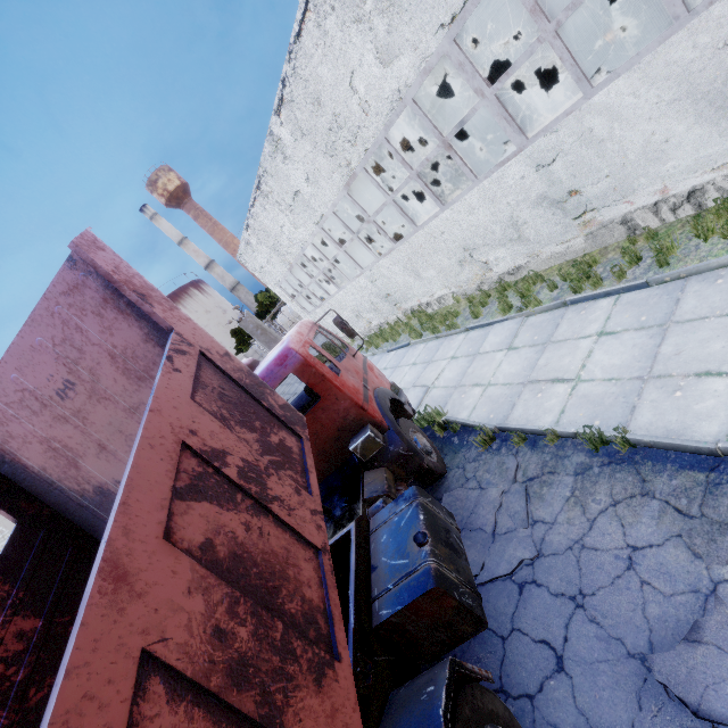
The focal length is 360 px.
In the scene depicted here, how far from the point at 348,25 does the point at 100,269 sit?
25.2 feet

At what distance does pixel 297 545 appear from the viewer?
8.26 feet

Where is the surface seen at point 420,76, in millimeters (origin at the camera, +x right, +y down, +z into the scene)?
(1142, -5826, 7383)

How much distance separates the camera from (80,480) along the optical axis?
414cm

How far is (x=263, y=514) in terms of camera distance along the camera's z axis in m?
2.49

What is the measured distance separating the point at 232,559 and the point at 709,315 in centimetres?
626

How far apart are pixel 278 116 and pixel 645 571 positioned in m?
12.6

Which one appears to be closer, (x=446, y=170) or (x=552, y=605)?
(x=552, y=605)

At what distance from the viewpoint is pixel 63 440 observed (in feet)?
13.1

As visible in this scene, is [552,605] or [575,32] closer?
[552,605]

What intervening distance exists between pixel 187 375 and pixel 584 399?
537cm

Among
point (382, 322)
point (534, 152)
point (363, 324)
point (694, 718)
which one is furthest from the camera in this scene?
point (363, 324)

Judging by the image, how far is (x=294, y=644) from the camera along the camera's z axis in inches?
77.0

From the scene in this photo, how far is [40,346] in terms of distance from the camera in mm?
3652

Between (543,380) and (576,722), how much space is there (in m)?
4.50

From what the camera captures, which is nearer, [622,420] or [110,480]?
[110,480]

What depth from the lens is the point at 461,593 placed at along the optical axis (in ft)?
11.5

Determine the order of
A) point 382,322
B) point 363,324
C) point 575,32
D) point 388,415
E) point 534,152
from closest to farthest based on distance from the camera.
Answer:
point 388,415 < point 534,152 < point 575,32 < point 382,322 < point 363,324

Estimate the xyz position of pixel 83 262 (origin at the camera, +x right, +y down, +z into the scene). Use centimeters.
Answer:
(-259, -94, 337)

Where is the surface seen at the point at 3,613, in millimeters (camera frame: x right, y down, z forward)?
(-3377, 2342, 3414)

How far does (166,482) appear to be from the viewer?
2.08 metres

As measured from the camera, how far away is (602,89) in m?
5.88

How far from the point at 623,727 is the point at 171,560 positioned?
12.4 feet
